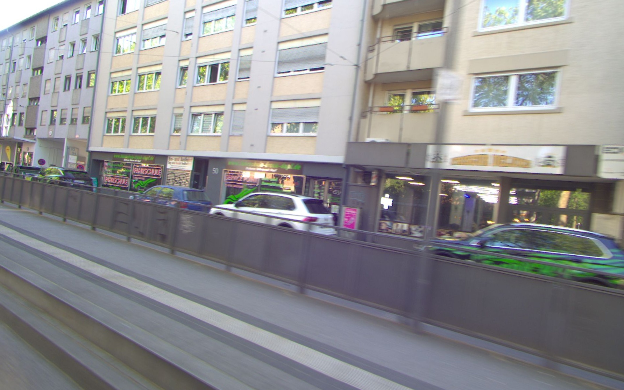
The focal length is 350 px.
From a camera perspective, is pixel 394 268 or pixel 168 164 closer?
pixel 394 268

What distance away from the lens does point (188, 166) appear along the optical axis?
2032 centimetres

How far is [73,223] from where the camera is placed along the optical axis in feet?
28.8

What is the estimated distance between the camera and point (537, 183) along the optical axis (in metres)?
10.9

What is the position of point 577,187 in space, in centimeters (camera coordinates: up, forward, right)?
(22, 1032, 802)

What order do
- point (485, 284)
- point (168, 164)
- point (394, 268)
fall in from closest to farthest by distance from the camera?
point (485, 284) → point (394, 268) → point (168, 164)

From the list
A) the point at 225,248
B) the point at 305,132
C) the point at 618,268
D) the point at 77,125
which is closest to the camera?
the point at 225,248

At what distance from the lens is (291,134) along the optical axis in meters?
16.4

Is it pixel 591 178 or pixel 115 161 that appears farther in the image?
pixel 115 161

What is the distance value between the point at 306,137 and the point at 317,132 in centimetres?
70

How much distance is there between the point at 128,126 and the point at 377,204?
18.8 meters

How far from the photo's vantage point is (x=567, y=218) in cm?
1212

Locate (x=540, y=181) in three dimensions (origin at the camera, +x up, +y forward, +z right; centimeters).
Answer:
(42, 1085, 725)

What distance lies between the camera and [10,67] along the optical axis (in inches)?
1485

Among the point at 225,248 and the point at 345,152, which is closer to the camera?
the point at 225,248

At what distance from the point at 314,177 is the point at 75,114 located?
77.7 ft

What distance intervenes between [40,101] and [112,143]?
46.4 feet

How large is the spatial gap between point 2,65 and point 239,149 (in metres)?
38.9

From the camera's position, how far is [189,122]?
20463 mm

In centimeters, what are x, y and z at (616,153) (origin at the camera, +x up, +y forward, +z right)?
(99, 847, 753)

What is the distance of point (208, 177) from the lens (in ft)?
63.3

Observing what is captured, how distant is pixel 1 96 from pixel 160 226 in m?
45.9

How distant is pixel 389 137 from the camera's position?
13.3 metres
